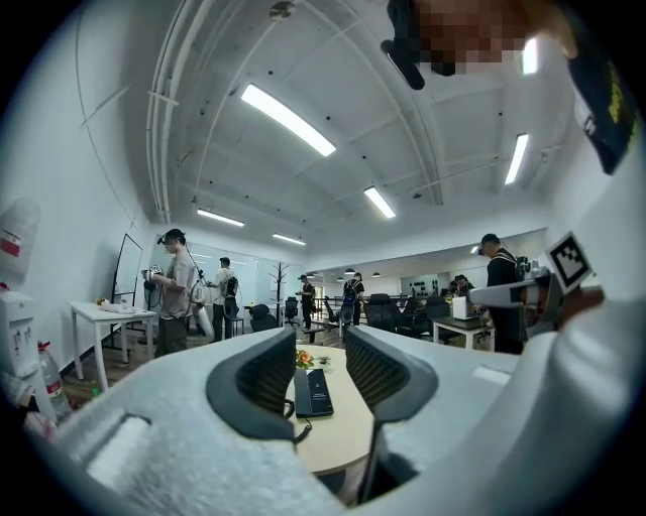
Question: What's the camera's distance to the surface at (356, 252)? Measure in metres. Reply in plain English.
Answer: The estimated depth of the surface at (356, 252) from the camera is 5.09 m.

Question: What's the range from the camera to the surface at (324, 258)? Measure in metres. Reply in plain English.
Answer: The depth of the surface at (324, 258) is 5.97 m.

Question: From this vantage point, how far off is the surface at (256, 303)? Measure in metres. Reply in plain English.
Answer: The distance between the lens and the surface at (256, 303) is 4.77 m.

